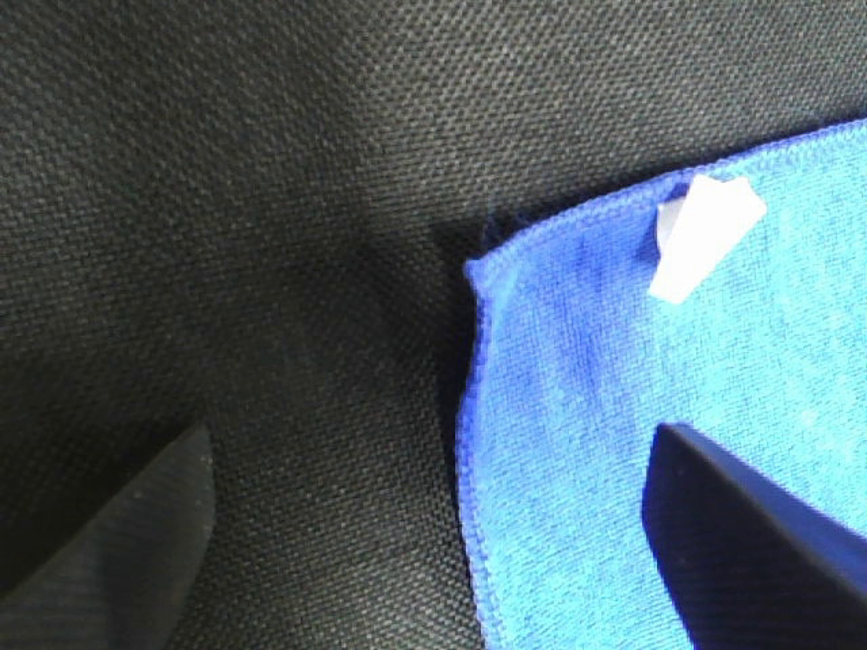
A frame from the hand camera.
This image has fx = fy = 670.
Input: Should you shift left or right to be lined up with the towel near x=585, y=362? Reply in plain English.
Output: Right for the towel near x=585, y=362.
Input: 2 centimeters forward along the gripper axis — would that still leave it short of the towel near x=585, y=362? Return a boolean.
Output: True
Input: wrist view, how much up or down to line the jaws with the towel near x=585, y=362? Reply in plain English.
Output: Estimate: 0.5 centimeters up.
